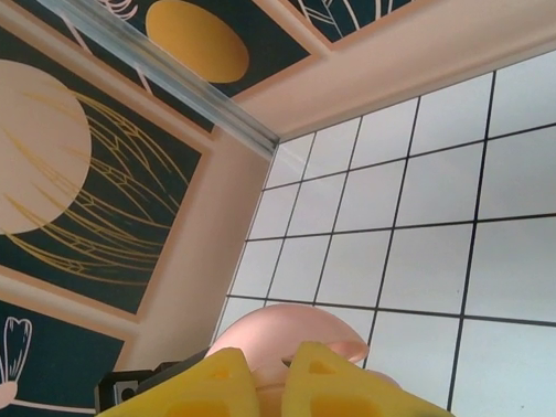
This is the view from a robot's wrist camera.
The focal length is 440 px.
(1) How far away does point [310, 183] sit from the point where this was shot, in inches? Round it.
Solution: 27 in.
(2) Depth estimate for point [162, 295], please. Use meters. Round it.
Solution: 0.72 m.
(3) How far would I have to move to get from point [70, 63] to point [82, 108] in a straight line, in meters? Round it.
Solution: 0.07 m.
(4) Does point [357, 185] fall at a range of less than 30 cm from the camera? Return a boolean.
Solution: False
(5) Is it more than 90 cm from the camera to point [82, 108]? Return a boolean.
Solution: False
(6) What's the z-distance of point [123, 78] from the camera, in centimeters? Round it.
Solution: 72 cm.
